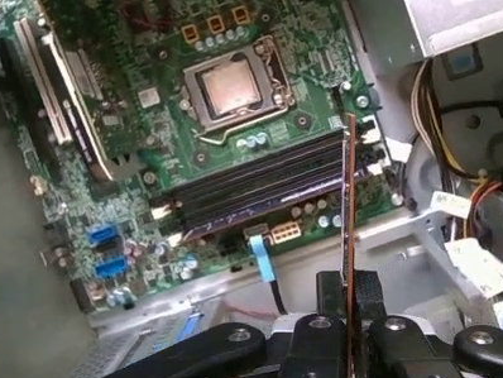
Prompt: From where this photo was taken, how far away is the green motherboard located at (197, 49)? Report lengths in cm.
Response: 34 centimetres

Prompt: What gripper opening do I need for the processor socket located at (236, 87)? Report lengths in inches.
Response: 3 inches

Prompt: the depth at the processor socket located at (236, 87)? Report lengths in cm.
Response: 34 centimetres

